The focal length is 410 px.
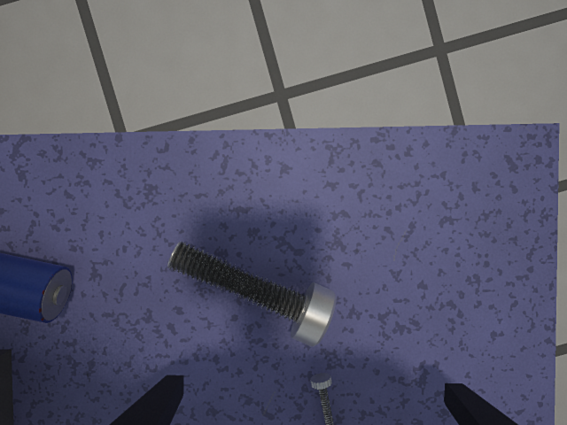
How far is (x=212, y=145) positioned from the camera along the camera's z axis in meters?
0.139

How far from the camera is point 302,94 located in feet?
0.452

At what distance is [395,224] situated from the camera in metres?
0.140

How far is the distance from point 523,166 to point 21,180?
0.171m

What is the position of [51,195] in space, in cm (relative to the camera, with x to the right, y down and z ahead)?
(-7.9, -0.6, 13.9)

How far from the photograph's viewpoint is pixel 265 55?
0.450 ft

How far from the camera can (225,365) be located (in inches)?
5.62

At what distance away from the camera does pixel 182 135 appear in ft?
0.454

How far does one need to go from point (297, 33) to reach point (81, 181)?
8.9 cm

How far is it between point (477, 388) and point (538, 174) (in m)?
0.077

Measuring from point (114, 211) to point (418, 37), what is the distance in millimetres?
118

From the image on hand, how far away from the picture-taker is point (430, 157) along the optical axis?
0.139 metres

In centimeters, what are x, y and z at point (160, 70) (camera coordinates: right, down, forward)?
(-4.1, -4.8, 13.7)

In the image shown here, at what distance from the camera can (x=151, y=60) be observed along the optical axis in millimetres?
137
